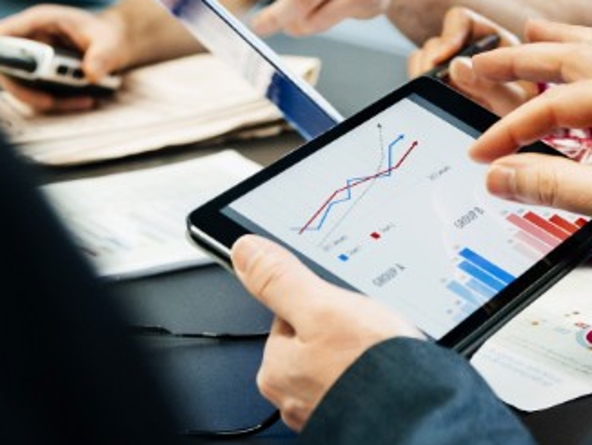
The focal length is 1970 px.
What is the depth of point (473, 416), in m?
1.041
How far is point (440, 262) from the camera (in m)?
1.239
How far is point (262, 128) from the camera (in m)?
1.676
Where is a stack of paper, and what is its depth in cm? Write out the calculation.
Position in the image: (148, 111)
Opposite edges: (6, 133), (315, 82)
Apparent span = sqrt((315 - 6)^2 + (133 - 82)^2) = 313 px
Physical span ≈ 26.6 cm
Depth = focal length * physical span / apparent span = 1970 * 26.6 / 313 = 167.4 cm
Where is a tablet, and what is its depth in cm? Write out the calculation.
Position in the image: (405, 218)
Opposite edges: (198, 207), (587, 255)
Apparent span = sqrt((587 - 198)^2 + (255 - 207)^2) = 392 px
Physical span ≈ 25.0 cm
Depth = focal length * physical span / apparent span = 1970 * 25.0 / 392 = 125.6 cm
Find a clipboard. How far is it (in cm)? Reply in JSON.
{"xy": [186, 2], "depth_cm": 140.6}
